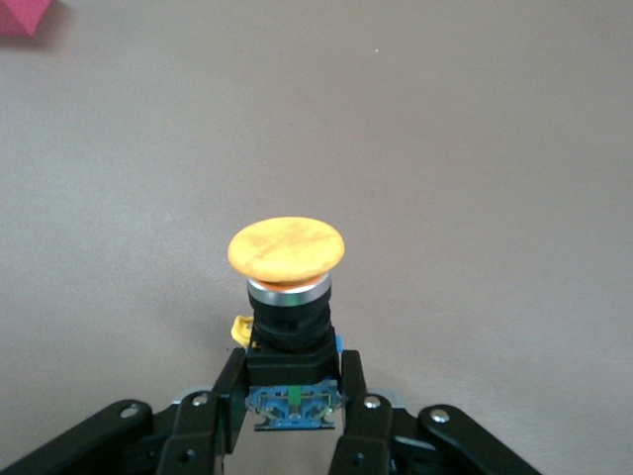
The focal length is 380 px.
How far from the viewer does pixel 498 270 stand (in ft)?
0.799

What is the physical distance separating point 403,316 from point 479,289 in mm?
52

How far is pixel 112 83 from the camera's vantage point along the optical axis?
32.2 cm

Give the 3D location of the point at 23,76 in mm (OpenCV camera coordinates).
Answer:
(-255, -142, 327)

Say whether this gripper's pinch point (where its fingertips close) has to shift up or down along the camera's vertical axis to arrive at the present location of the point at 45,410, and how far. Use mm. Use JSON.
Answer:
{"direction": "down", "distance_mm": 33}

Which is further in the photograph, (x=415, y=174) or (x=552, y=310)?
(x=415, y=174)

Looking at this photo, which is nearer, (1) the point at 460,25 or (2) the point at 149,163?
(2) the point at 149,163

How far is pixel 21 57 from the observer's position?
0.337 m

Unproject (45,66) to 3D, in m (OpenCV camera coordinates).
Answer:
(-0.240, -0.153, 0.332)

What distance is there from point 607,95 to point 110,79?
0.409 meters

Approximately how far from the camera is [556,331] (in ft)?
0.744

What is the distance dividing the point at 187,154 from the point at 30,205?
0.116 m

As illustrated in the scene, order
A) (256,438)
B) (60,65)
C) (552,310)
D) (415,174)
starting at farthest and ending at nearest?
1. (60,65)
2. (415,174)
3. (552,310)
4. (256,438)

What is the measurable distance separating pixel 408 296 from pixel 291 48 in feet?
0.779

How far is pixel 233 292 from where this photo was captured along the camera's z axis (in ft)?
0.793

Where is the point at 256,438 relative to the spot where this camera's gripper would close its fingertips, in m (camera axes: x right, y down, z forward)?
(-0.024, 0.045, 0.042)

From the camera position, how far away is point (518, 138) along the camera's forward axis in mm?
287

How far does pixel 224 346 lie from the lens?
22.8cm

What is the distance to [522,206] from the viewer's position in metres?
0.263

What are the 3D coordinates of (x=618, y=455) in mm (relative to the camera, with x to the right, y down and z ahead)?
(156, 112, 200)

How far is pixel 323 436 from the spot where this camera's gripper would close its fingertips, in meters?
0.062

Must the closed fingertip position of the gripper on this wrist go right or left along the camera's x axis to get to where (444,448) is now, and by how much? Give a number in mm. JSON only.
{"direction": "right", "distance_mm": 43}

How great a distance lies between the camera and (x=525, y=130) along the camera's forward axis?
0.951 ft

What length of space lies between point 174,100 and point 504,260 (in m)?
0.278

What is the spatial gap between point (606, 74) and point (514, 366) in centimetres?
25.9

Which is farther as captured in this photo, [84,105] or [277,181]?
[84,105]

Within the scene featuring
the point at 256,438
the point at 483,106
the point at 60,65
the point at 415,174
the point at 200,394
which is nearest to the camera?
the point at 200,394
